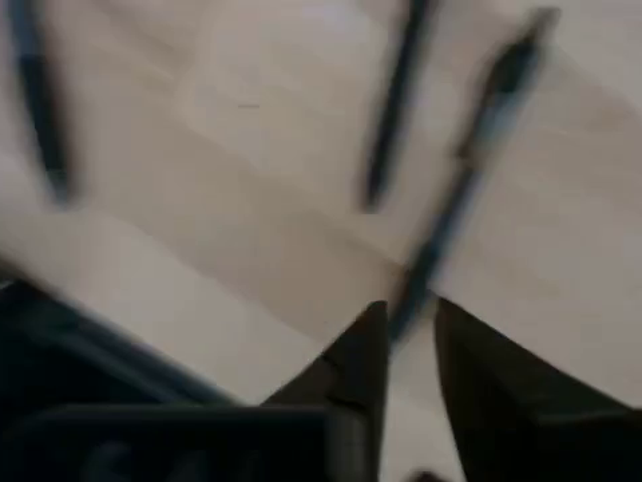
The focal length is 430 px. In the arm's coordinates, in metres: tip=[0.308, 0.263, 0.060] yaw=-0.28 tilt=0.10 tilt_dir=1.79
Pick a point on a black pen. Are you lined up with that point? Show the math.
Black pen: at (38, 86)
Spot straight below the gripper: (404, 253)
Gap right in the picture ~ -0.126 m
Gap up in the picture ~ 0.059 m
Picture right, in the arm's axes = (cos(yaw), sin(yaw)) = (cos(-0.28), sin(-0.28)) = (0.961, -0.276)
Picture up, in the arm's axes = (-sin(yaw), cos(yaw)) = (0.276, 0.961)
Move = gap right * picture right + gap up * picture up = -0.126 * (0.961, -0.276) + 0.059 * (0.276, 0.961) = (-0.105, 0.091) m
New position = tip + move = (0.308, 0.263) + (-0.105, 0.091) = (0.203, 0.354) m
Length of the move = sqrt((-0.105)**2 + 0.091**2) = 0.139 m
Lined up (within 0.02 m)? 0.139 >= 0.02, so no
